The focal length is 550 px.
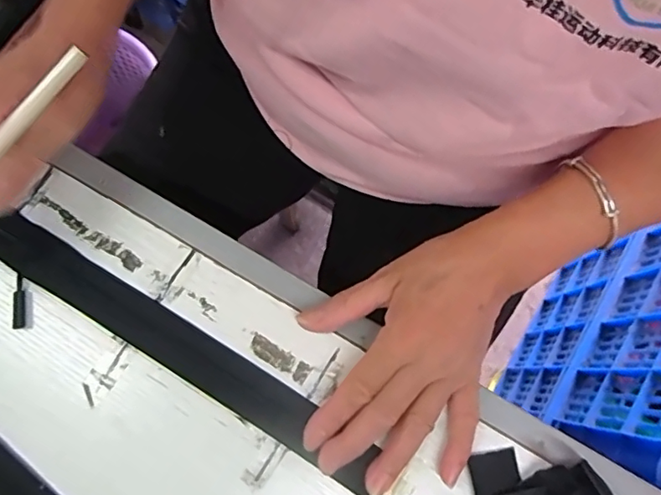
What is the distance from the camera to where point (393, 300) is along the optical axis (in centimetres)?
33.7

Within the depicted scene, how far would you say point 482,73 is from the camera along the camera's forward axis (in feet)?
0.838

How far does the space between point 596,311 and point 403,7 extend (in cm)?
69.7

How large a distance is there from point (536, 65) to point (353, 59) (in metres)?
0.105

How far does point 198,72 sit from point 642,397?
22.61 inches

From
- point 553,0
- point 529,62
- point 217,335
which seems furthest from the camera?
point 217,335

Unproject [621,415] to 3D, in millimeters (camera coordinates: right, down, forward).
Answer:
(337, 194, 637)

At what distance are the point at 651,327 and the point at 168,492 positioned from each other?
0.623 m

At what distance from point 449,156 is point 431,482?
0.201 m

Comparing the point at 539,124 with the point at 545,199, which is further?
the point at 545,199

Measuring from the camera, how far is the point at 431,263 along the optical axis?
34.3cm

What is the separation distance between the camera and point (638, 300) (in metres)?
0.752

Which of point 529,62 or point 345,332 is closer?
point 529,62

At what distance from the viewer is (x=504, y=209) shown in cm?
35.2

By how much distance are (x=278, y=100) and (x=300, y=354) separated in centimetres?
20.1

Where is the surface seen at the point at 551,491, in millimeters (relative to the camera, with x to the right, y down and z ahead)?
(130, 144, 324)

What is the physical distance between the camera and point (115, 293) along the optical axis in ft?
1.435

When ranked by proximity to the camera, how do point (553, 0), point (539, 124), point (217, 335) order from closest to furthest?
point (553, 0) → point (539, 124) → point (217, 335)

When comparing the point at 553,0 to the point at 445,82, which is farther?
the point at 445,82

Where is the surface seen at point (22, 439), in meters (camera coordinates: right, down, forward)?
(-0.187, 0.116, 0.331)

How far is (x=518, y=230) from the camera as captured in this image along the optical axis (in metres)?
0.339

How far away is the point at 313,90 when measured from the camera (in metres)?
0.374

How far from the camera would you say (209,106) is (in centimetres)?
49.8
